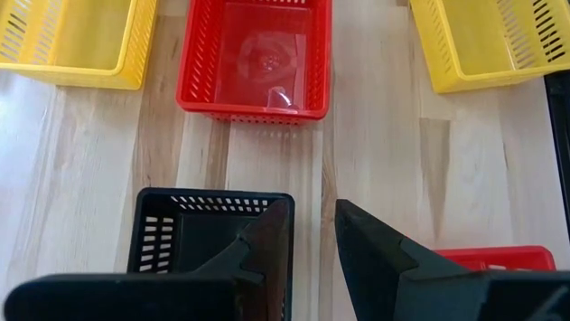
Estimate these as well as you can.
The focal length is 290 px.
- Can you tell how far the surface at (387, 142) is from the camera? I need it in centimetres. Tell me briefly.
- About 28.3 cm.
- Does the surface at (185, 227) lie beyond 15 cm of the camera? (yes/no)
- yes
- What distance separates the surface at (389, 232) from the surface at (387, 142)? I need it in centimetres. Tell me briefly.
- Around 22.2 cm, point to point.
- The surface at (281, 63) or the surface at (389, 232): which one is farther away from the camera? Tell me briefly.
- Probably the surface at (281, 63).
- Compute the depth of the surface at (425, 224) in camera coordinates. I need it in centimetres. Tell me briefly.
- The surface at (425, 224) sits about 26.5 cm away.
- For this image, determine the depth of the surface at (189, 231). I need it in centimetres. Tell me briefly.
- Roughly 25.9 cm.
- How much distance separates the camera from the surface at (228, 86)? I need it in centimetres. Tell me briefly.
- It's about 28.9 cm away.
